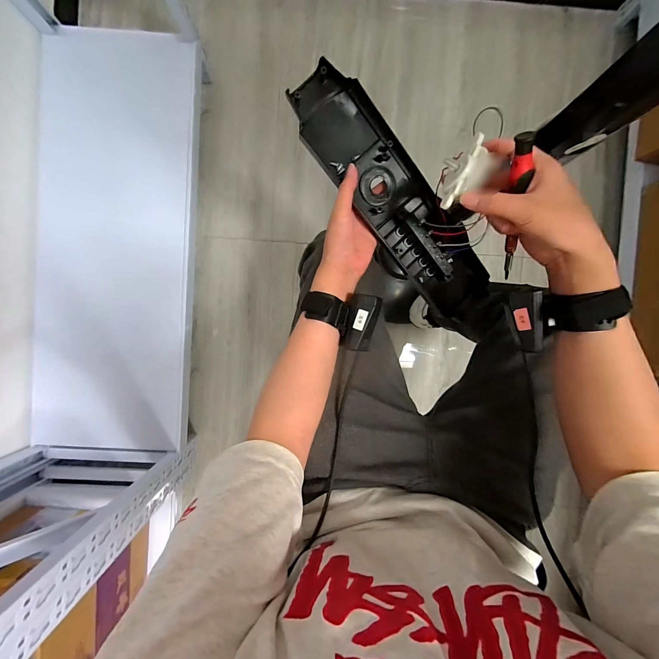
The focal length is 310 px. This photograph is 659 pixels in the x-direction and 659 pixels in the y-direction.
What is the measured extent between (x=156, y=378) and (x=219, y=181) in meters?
0.626

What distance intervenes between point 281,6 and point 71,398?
1340 mm

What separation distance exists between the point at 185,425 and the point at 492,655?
824mm

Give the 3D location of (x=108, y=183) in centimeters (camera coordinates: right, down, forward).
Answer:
(-58.5, -38.4, 81.1)

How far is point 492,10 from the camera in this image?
37.87 inches

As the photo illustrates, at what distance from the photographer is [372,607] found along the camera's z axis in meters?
0.228

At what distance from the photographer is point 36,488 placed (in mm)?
817

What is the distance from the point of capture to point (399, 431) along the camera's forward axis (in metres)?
0.439

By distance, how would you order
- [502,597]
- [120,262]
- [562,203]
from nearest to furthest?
1. [502,597]
2. [562,203]
3. [120,262]

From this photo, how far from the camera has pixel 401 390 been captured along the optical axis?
464 mm

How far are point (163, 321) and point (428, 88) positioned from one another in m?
1.049

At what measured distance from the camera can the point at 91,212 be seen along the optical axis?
31.77 inches

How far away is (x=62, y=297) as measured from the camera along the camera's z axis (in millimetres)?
807

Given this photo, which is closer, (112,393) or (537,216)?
(537,216)

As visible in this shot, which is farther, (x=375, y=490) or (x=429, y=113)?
(x=429, y=113)

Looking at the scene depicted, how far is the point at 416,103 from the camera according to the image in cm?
99.7

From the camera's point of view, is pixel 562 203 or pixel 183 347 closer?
pixel 562 203

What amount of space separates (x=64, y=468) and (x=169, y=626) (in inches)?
38.83

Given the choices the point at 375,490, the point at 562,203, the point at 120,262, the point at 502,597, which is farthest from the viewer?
the point at 120,262

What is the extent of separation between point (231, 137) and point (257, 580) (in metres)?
1.088

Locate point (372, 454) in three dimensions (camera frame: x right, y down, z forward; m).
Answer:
(0.058, 0.169, 0.413)

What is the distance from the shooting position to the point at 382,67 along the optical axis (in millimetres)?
1014

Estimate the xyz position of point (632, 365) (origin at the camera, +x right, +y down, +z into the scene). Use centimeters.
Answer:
(28.1, 3.4, 29.1)
